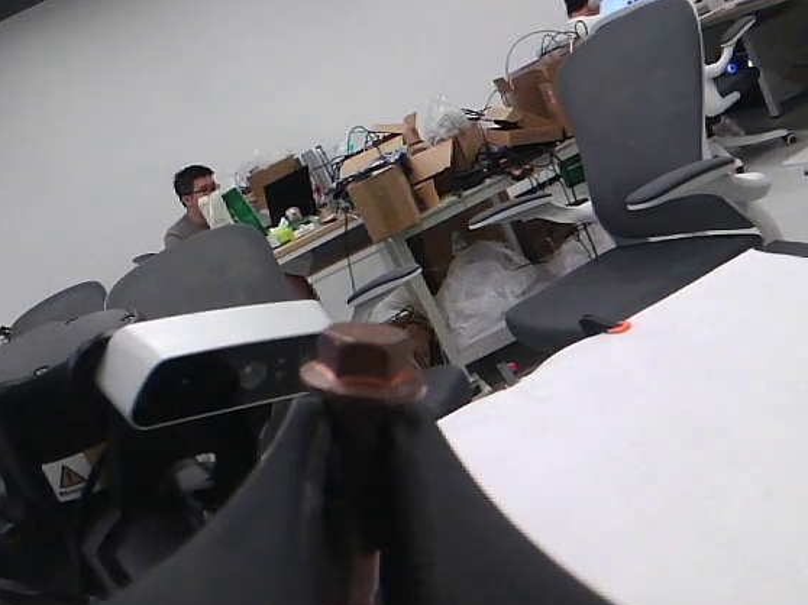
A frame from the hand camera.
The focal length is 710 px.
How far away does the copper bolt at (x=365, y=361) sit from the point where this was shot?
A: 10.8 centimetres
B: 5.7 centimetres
A: 10.8 centimetres
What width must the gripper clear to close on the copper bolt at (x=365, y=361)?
1.6 centimetres.
